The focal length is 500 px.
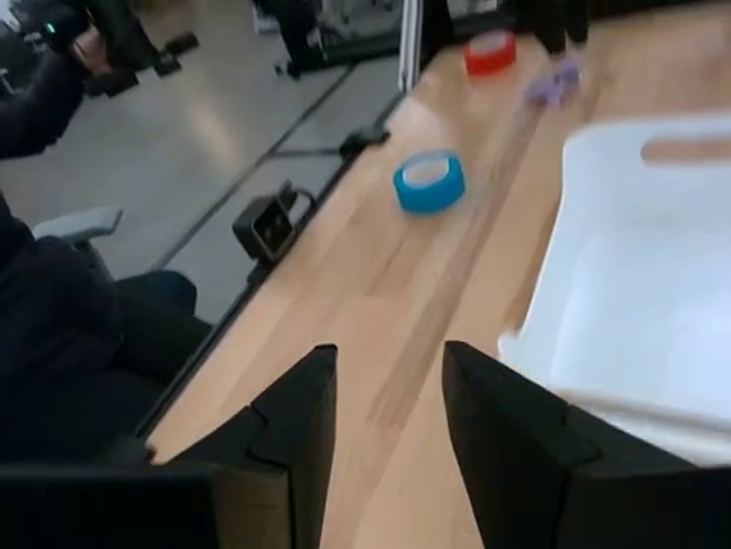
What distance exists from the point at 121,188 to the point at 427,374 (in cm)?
320.0

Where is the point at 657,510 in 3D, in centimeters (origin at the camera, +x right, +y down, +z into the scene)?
(2.6, 2.1, 4.5)

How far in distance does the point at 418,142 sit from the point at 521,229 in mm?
203

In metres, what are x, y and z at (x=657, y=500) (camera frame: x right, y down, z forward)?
(0.026, 0.020, 0.045)

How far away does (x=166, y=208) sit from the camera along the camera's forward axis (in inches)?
102.78

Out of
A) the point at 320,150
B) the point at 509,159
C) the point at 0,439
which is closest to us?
the point at 509,159

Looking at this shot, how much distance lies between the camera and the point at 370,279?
16.20 inches

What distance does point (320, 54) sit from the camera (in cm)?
84.5

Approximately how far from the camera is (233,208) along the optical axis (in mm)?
2390

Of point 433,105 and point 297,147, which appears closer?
point 433,105

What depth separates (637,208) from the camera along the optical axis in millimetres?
336

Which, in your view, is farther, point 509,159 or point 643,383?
point 509,159

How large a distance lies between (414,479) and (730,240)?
0.24 m

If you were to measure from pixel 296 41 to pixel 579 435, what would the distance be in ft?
2.91

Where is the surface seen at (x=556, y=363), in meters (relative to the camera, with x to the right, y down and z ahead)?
(0.111, 0.052, 0.295)

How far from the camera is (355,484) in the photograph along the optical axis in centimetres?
28.6

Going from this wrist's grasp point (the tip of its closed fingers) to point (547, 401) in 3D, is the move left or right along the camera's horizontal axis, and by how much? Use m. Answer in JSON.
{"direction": "right", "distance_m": 0.023}

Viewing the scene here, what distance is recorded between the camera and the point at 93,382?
2.102ft

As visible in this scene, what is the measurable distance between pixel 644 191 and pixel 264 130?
2870 millimetres

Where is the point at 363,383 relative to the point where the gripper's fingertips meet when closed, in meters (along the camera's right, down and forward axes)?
(-0.007, 0.054, 0.227)

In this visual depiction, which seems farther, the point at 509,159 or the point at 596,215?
the point at 509,159

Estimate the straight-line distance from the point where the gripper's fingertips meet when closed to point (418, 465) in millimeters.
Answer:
195

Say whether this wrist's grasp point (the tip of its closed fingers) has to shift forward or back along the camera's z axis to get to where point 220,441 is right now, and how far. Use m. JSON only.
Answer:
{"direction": "back", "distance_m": 0.047}

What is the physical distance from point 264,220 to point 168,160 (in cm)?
296.9

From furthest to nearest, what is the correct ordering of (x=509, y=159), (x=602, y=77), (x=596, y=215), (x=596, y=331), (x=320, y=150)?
(x=320, y=150), (x=602, y=77), (x=509, y=159), (x=596, y=215), (x=596, y=331)

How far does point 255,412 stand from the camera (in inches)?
2.78

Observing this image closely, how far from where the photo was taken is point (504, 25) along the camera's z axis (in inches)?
26.61
